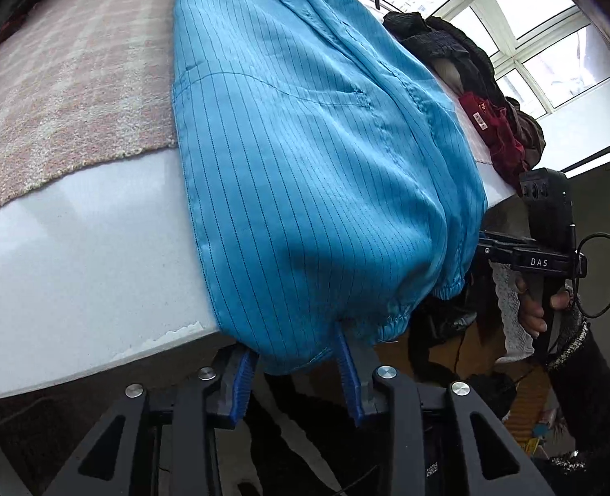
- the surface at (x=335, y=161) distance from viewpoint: 11.6 cm
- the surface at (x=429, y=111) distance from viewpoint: 16.6 cm
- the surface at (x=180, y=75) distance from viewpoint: 9.7 cm
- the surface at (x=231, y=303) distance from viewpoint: 8.7 cm
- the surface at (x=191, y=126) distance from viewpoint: 9.2 cm
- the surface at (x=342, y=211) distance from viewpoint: 10.0 cm
